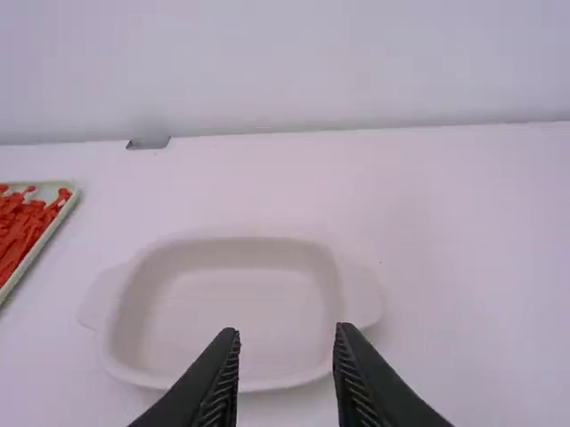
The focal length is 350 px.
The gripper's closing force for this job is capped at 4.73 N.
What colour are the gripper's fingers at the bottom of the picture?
Black
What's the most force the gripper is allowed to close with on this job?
4.73 N
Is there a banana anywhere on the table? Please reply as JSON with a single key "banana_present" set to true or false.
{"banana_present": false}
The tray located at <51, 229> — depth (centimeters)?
39.0 centimetres.
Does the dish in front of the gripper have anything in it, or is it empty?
It's empty
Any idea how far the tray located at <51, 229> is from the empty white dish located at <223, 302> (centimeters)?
22.8 centimetres.
